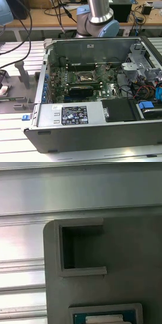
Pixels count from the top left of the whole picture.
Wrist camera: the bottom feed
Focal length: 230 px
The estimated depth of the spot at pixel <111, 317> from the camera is 7 inches.
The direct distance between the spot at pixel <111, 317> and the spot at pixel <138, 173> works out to 5 inches.
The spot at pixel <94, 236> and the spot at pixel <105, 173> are 2 inches apart.
